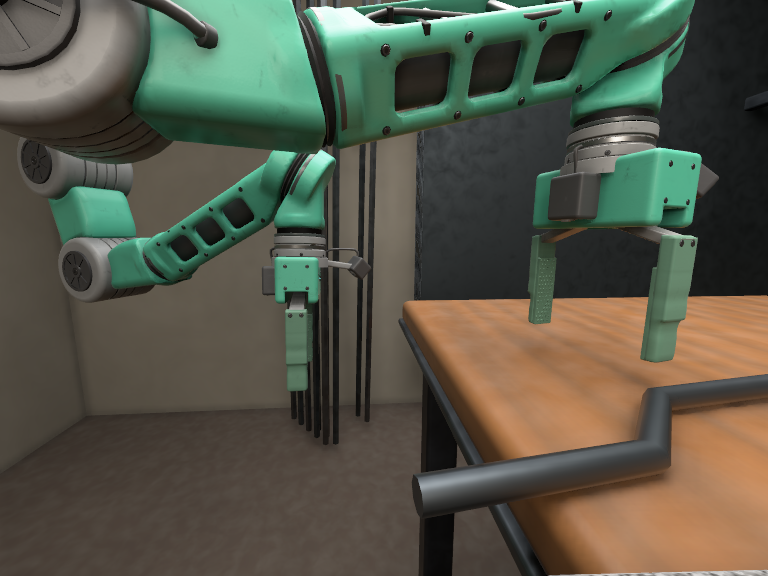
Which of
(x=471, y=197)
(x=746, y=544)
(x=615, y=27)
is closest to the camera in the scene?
(x=746, y=544)

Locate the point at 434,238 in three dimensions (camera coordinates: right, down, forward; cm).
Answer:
(20.0, -19.6, 131.3)

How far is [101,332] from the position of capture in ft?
5.021

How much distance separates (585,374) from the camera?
0.278 m

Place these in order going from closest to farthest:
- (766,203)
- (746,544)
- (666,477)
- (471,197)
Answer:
(746,544) < (666,477) < (471,197) < (766,203)

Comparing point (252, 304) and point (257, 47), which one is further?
point (252, 304)

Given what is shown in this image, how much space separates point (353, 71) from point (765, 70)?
6.719 ft

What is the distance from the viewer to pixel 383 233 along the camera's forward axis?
156.7 centimetres

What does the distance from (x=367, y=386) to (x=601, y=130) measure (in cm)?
132.7

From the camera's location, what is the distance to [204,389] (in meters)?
1.613

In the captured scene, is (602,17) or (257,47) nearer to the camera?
(257,47)

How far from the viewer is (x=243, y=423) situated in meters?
1.522

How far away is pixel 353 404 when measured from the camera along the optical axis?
5.545 feet

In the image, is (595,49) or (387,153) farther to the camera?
(387,153)

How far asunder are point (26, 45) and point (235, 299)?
1540 mm

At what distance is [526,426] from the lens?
20.2 centimetres

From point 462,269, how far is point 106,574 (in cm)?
139.3

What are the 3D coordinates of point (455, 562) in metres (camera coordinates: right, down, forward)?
(0.189, 0.726, 0.878)

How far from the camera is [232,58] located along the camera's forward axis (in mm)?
163

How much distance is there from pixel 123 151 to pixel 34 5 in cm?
7.4

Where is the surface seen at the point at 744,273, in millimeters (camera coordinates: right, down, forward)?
(1575, -63, 1451)

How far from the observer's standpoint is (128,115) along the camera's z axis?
0.167 meters

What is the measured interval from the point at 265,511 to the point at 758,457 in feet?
3.938
